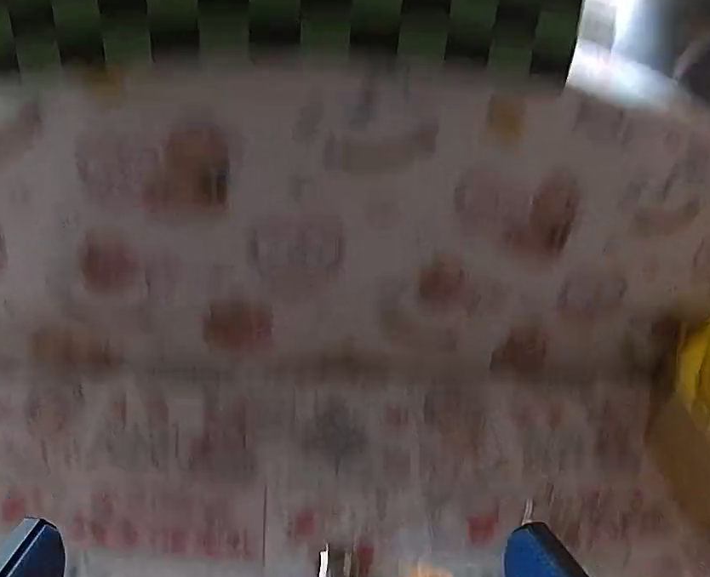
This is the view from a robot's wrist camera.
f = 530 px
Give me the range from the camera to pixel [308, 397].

21.5 cm

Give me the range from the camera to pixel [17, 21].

10.7 cm

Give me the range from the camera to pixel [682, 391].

19.4 cm

